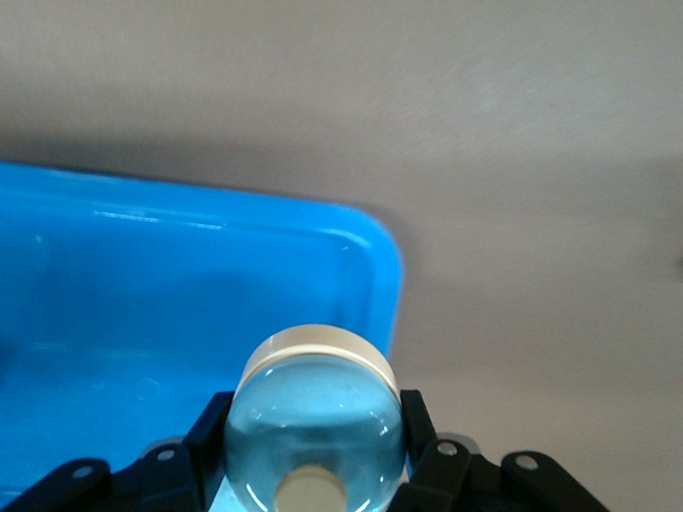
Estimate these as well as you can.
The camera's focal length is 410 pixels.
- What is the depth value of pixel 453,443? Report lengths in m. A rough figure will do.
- 0.11 m
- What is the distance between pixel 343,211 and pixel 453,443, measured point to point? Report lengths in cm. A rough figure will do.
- 12 cm
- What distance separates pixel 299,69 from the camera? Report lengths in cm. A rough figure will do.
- 21 cm
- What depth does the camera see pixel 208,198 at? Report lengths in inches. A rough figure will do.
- 8 in
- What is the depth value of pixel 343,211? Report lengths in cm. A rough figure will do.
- 20 cm
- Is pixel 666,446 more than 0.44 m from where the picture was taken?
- nope
